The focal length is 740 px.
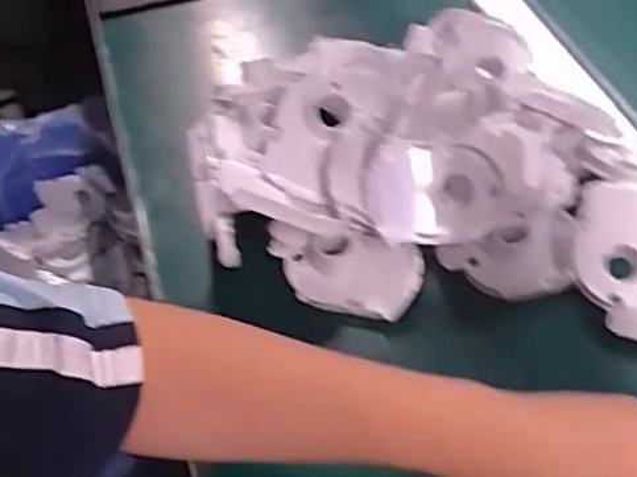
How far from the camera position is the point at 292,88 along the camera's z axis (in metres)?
0.512

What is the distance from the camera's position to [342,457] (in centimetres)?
35.3

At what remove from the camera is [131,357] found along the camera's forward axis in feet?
1.156

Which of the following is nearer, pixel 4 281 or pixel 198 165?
pixel 4 281

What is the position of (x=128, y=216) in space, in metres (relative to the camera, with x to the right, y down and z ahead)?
(-0.218, -0.025, 0.849)

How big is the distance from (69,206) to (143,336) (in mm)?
539

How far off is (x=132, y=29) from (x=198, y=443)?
0.449 m

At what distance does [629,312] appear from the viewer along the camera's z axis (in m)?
0.451

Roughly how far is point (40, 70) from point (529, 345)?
59.74 inches

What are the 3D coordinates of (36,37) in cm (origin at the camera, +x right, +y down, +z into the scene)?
(-61.7, -44.0, 162.0)

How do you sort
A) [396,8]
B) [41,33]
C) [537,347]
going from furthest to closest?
[41,33] > [396,8] > [537,347]

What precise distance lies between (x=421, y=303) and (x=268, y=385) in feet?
0.496

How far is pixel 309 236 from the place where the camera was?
474 millimetres

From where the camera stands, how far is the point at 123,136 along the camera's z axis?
57.8 centimetres

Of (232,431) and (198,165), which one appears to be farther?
(198,165)

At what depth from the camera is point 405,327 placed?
0.469m

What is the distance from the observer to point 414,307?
1.558 ft

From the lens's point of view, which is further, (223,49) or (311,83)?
(223,49)

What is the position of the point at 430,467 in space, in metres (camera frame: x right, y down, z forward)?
(0.051, 0.105, 0.337)

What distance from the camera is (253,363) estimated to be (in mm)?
366

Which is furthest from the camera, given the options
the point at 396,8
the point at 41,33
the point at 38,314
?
the point at 41,33

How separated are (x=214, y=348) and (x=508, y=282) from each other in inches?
8.66

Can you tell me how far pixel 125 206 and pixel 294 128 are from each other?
1.337 ft
